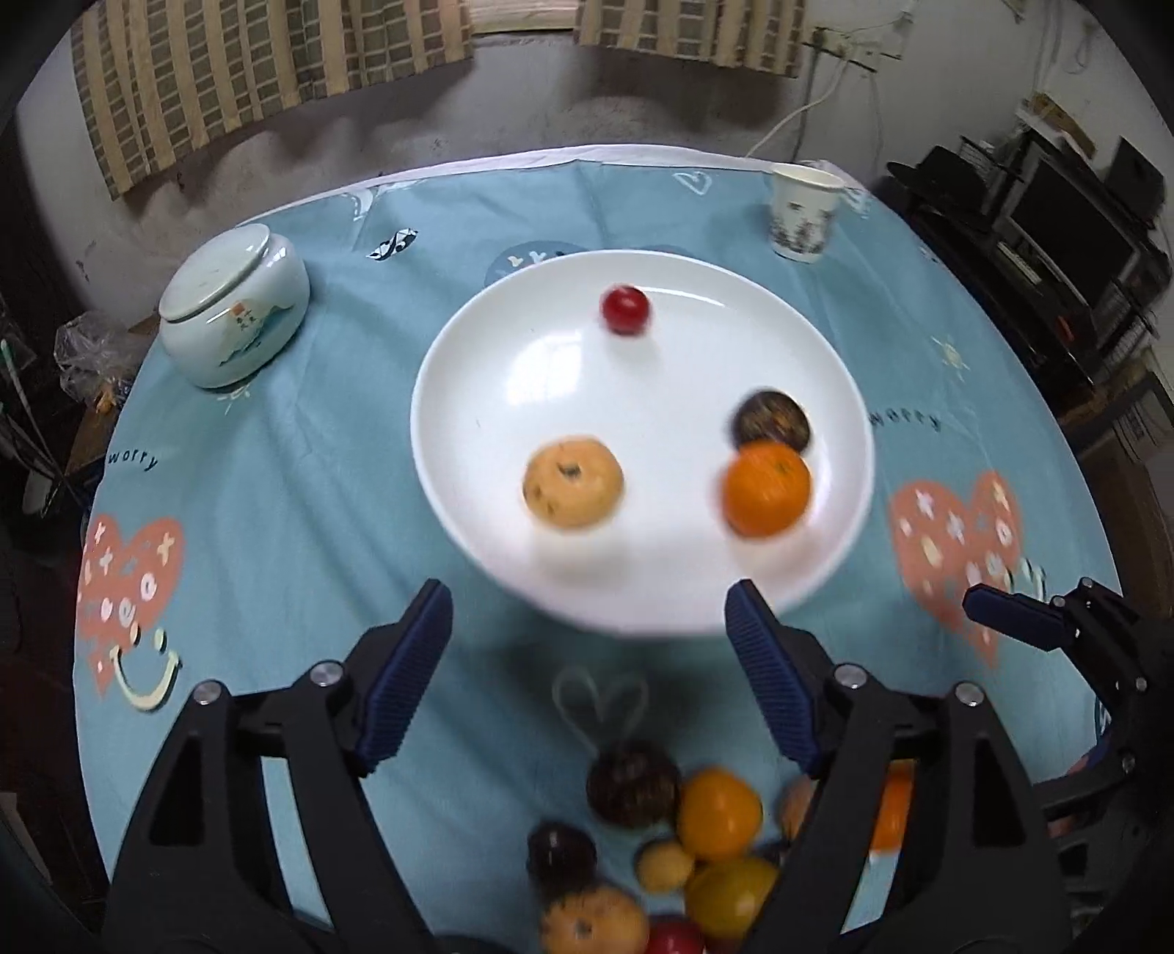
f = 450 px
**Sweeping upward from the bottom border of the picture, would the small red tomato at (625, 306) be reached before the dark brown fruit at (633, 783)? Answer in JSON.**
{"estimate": "no"}

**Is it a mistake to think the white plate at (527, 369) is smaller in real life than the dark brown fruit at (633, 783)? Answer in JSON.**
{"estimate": "yes"}

